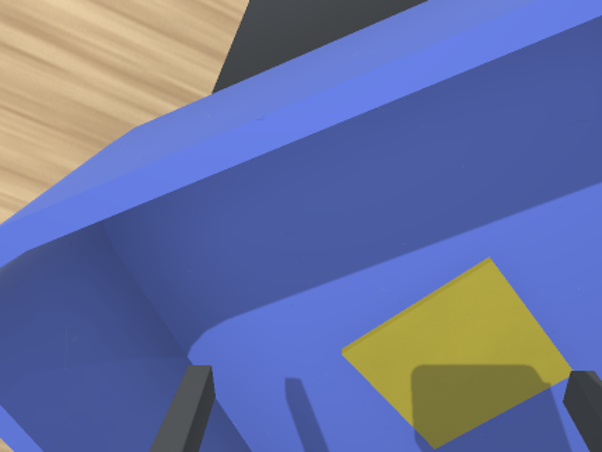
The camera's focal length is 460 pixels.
Query: distance from camera to the bin at (394, 209)?
Options: 16.0 cm | 8.3 cm
Result: 16.0 cm
Query: The tile at (459, 356) is how far from the camera?
Options: 18.6 cm | 9.4 cm
Result: 18.6 cm
Query: Depth of the spot at pixel (32, 322) from the viewer?
Options: 25.9 cm | 2.9 cm | 12.5 cm | 6.1 cm
Result: 12.5 cm
Query: If you measured from the camera, how much farther would the spot at pixel (195, 192) be than the spot at pixel (293, 39)?
Options: 2.1 cm | 3.9 cm | 7.1 cm | 13.0 cm
Result: 2.1 cm
Query: Which of these two is further from the camera: the spot at pixel (552, 46), the spot at pixel (273, 300)?
Options: the spot at pixel (552, 46) | the spot at pixel (273, 300)
Result: the spot at pixel (273, 300)
